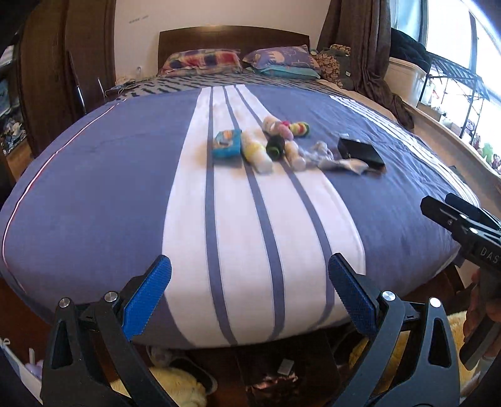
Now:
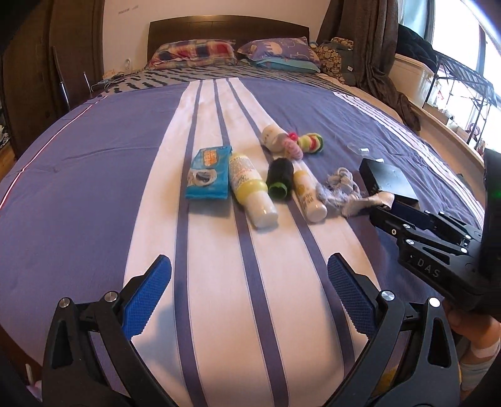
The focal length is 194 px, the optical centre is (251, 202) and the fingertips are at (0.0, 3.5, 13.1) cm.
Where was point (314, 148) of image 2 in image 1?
[302, 132]
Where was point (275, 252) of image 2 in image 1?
[271, 185]
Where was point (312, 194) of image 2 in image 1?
[295, 153]
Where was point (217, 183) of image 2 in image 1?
[233, 147]
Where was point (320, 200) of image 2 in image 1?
[300, 155]
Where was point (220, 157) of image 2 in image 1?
[234, 133]
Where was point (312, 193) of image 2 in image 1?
[296, 152]
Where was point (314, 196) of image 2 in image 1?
[296, 154]
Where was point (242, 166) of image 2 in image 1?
[250, 138]
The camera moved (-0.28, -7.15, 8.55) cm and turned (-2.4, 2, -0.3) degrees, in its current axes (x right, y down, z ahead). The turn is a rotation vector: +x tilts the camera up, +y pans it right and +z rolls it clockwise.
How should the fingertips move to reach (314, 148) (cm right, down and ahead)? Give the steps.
Same point in image 1: (302, 132)
Lens distortion: too large to triangulate
Estimated depth ≈ 25.9 cm
Right of the camera ≈ 9.0 cm
Down from the camera ≈ -7.6 cm
From the fingertips = (right, down, depth) - fingertips = (9.0, -7.6, 25.9) - (0.0, 3.5, 13.1) = (9.0, -11.1, 12.8) cm
Between the fingers? no
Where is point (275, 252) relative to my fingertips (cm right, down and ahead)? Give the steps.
Same point in image 1: (271, 185)
Lens distortion: small
Corrected for the turn = (271, 185) rotated by (2.4, -2, 0.3) degrees = (264, 177)
Shift in y = 177 - 252 = -75 px
Pixels from centre = 177 - 202 = -25 px
Depth = (focal length × move down - pixels from centre × move ahead) / shift = (194 × (-7.15) - (-25) × 8.55) / (-75) = (-1387.1 - (-213.75)) / (-75) = -1173.35 / (-75) = 15.6 cm
Right of the camera ≈ 2.0 cm
Down from the camera ≈ 4.2 cm
From the fingertips = (right, down, depth) - fingertips = (2.0, 4.2, 15.6) - (0.0, 3.5, 13.1) = (2.0, 0.7, 2.5) cm
Between the fingers? no
